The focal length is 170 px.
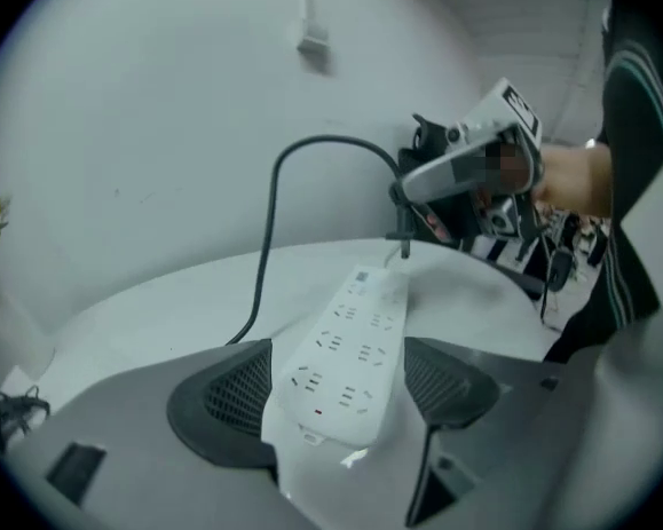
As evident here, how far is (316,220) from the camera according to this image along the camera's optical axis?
20.86 inches

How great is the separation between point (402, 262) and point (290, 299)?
0.23 meters

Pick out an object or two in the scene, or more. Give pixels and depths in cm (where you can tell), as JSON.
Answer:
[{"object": "cord", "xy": [271, 211]}, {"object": "power strip", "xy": [346, 351], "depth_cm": 15.3}]

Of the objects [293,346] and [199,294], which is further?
[199,294]

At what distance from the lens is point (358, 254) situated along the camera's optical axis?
1.237 ft

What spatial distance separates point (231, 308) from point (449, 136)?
377 mm

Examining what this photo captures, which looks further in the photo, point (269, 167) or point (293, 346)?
point (269, 167)

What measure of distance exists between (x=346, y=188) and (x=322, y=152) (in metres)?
0.14

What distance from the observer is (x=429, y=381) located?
64 mm

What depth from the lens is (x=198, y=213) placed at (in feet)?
1.11

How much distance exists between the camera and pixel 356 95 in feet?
1.36

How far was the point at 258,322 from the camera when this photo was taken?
22.1cm

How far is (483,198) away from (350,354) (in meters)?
0.20

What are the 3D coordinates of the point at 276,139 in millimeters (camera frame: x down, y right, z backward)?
(-319, -144, -368)

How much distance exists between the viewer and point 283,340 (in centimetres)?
19.6

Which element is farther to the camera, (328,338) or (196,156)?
(196,156)

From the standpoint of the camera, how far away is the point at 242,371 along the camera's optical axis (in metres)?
0.06

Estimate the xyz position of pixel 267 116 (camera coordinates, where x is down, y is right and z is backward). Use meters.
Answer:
(-0.364, -0.164, -0.329)
